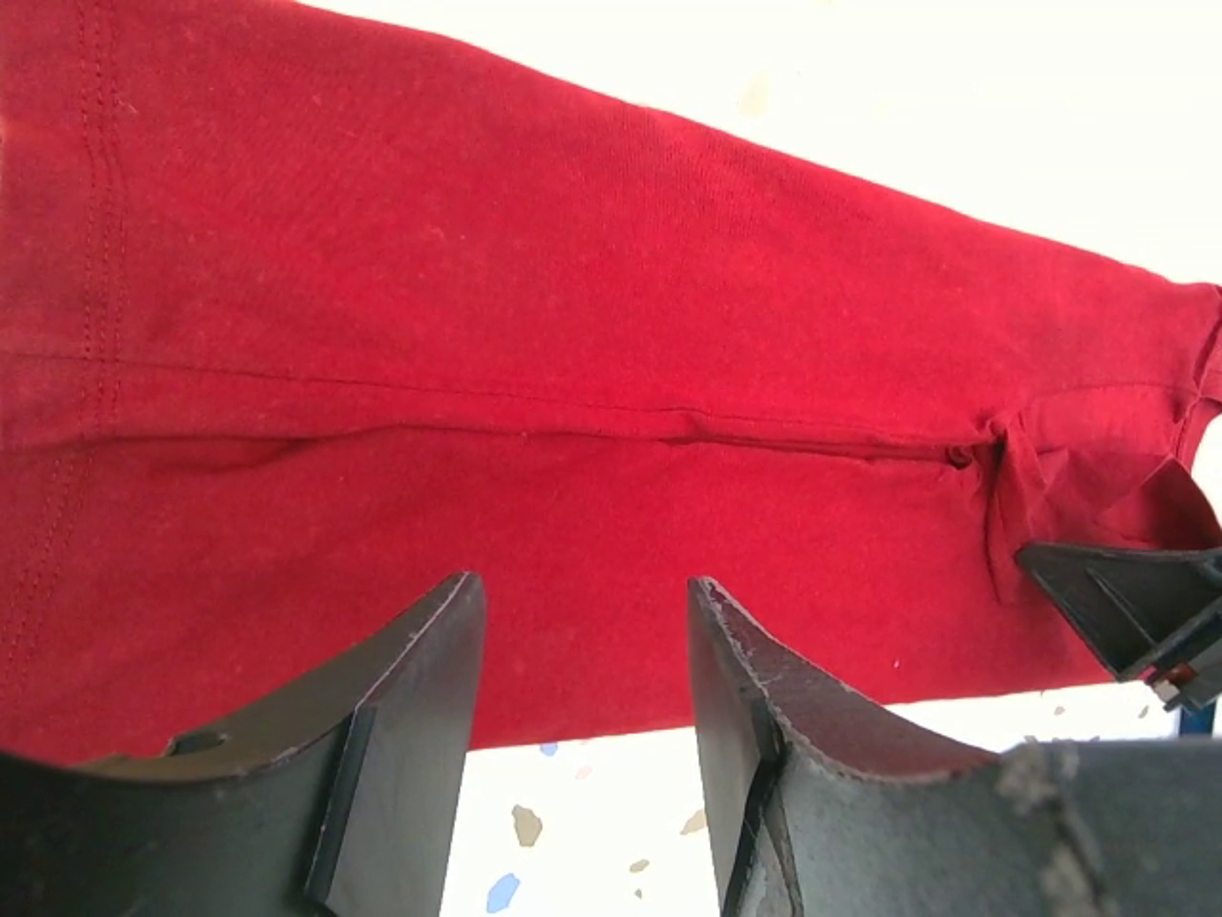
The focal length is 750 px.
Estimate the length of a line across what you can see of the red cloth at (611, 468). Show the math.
Physical size ≈ 23.5 cm
Endpoints: (611, 100), (611, 730)
Size in the image = 730 - 100 = 630 px
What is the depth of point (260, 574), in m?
0.22
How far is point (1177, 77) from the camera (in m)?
0.46
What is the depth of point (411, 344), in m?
0.23
